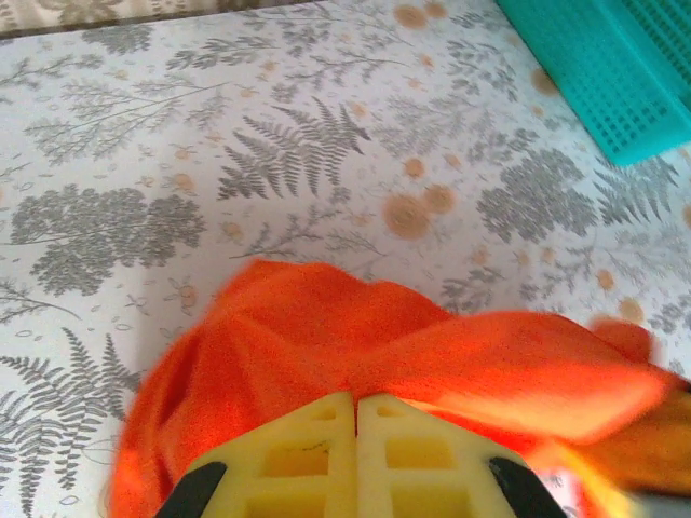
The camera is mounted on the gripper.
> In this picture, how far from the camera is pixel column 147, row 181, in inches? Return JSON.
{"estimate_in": 13.2}
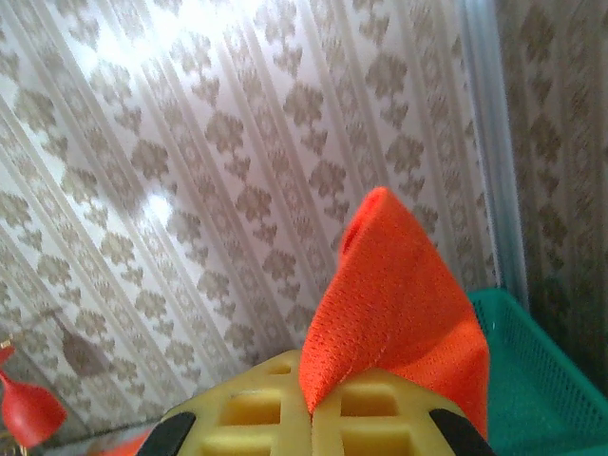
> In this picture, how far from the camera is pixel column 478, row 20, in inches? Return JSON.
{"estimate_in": 21.3}
